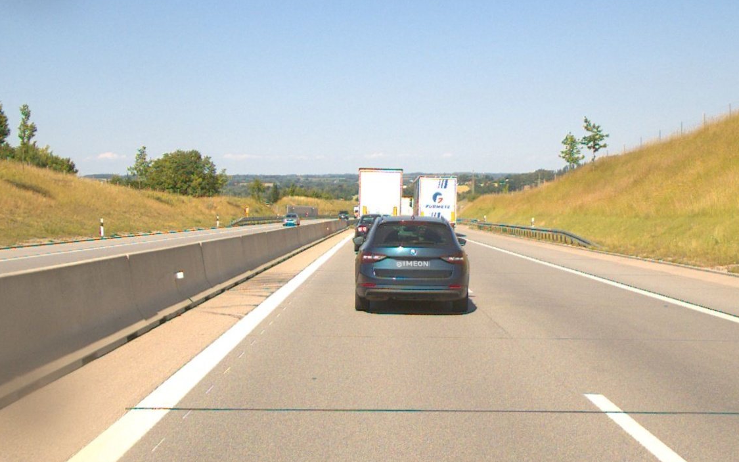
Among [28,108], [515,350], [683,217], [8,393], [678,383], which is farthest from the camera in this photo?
[28,108]

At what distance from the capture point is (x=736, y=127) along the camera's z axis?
62122 millimetres

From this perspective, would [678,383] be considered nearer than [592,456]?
No

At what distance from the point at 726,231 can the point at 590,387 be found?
94.5 ft

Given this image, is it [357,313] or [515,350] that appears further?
[357,313]

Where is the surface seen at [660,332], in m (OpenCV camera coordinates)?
(3.80, 1.27, 13.76)

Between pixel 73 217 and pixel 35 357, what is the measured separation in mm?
63751

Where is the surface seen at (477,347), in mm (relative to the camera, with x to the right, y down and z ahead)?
(1226, 1261, 12064)

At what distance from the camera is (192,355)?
11.3 m

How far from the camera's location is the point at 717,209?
42040 millimetres

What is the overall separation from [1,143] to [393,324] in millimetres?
59019

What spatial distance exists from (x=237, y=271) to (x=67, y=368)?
44.6 ft

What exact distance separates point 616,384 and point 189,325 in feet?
22.3

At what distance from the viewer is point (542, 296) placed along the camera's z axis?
19.6 meters

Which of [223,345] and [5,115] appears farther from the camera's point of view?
[5,115]

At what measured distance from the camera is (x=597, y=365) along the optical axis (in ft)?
35.2

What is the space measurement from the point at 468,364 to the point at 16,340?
433 cm

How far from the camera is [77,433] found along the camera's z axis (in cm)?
742

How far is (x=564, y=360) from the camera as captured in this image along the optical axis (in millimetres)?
11060

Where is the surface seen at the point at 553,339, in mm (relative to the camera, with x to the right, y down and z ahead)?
(2265, 1274, 12995)

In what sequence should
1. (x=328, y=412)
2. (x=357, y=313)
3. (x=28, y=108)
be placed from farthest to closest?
(x=28, y=108)
(x=357, y=313)
(x=328, y=412)

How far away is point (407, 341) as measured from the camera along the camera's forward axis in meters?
12.7

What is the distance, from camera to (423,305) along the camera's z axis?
1478cm
